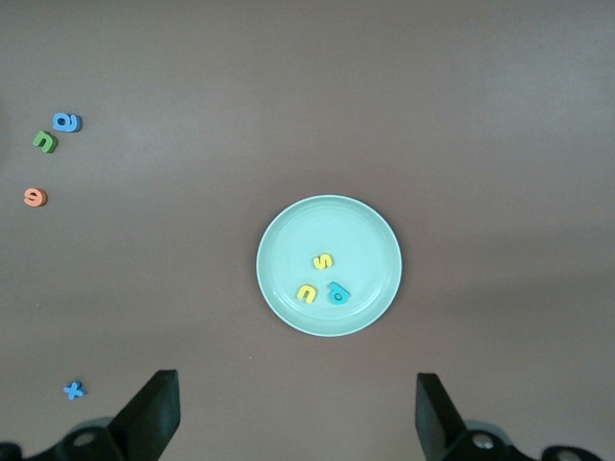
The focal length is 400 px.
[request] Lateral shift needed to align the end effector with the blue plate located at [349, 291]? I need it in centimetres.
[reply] right 4.6 centimeters
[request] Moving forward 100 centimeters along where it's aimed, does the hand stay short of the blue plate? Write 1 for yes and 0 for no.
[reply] 0
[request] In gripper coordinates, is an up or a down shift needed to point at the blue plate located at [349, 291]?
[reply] down
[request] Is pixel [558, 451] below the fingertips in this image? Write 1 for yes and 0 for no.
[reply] 1
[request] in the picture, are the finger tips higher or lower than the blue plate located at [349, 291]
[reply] lower
